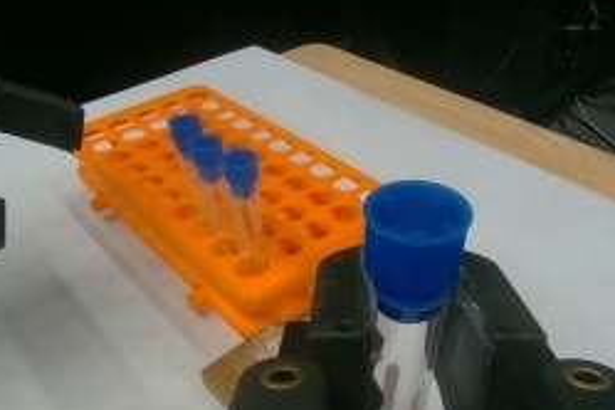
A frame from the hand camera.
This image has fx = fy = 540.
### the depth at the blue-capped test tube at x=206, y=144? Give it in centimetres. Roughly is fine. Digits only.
26

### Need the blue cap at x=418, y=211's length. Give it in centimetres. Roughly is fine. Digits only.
2

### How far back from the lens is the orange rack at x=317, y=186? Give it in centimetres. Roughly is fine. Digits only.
34

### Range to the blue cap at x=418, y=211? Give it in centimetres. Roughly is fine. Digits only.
7

